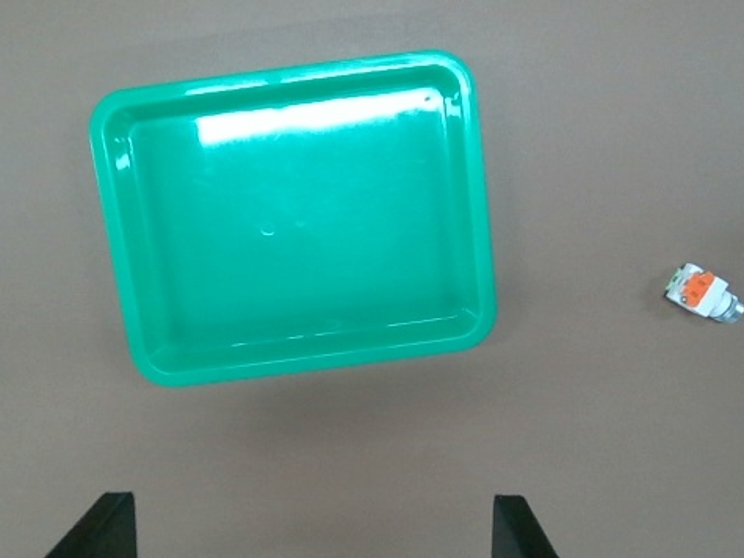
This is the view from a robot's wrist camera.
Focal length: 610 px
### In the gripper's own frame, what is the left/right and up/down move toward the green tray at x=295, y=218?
Left 44 millimeters, up 83 millimeters.

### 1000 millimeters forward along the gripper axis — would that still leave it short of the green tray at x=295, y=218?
Nope.

